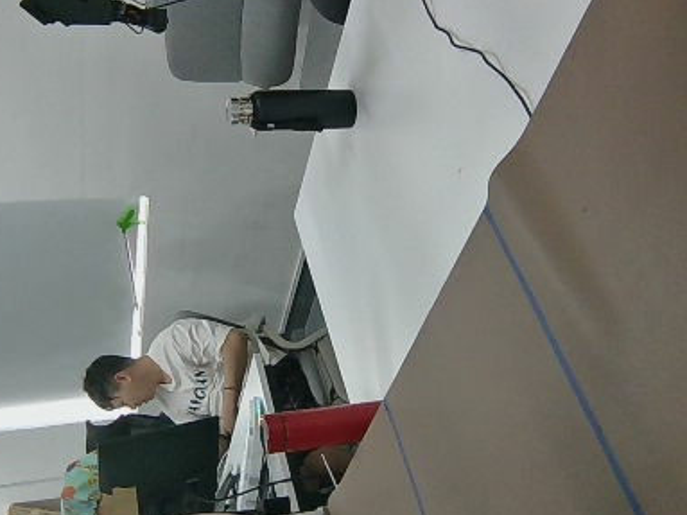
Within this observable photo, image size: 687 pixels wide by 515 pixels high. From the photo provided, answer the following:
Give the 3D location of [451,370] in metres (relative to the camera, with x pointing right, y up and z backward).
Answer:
(0.124, -0.131, -0.975)

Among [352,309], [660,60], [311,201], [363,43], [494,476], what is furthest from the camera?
[311,201]

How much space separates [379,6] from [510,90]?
43.2 centimetres

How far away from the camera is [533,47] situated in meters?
0.957

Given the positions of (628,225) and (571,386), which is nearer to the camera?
(628,225)

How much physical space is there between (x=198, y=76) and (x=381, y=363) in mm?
1552

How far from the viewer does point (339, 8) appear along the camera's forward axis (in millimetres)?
1543

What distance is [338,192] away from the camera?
159.4 cm

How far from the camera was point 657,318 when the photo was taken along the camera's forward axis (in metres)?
0.646

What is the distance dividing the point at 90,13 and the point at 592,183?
870 mm

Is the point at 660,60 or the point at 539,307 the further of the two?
the point at 539,307

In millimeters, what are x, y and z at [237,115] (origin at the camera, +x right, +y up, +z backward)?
(-184, 246, -1429)

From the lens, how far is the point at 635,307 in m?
0.666

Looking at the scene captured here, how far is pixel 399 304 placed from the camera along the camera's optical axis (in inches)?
53.33

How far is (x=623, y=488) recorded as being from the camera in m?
0.697

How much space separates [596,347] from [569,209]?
0.398ft

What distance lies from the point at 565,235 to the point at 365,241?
75.2 centimetres

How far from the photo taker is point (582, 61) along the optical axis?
70.5 centimetres

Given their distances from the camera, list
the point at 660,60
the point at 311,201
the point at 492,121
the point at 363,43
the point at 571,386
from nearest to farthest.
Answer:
the point at 660,60 → the point at 571,386 → the point at 492,121 → the point at 363,43 → the point at 311,201

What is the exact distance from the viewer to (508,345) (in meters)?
0.850

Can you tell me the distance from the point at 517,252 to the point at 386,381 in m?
0.645

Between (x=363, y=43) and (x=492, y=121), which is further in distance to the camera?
(x=363, y=43)

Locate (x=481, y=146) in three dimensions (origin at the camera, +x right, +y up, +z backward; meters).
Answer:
(0.177, 0.143, -1.078)
